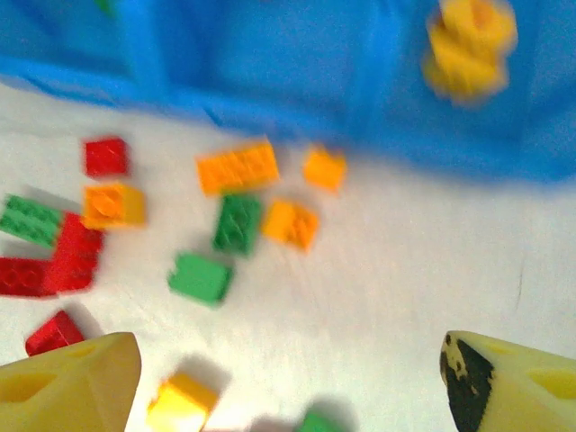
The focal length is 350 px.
To spot the red lego at 73,265 near the end of an edge-to-edge sweep of the photo, should the sweep begin at the left or right edge?
=> right
Suppose a sheet of paper hides the photo's right half. Would most of the yellow lego at 184,404 be hidden?
=> no
If the photo were read like a map with north at the top, which of the yellow lego at 184,404 or the red block at 58,332 would be further north?
=> the red block
Cutting away the image from the bottom up, is the yellow lego at 184,404 gone before the red block at 58,332?
=> yes
Would turning the camera left swing it away from or toward the yellow lego at 184,404?
=> toward
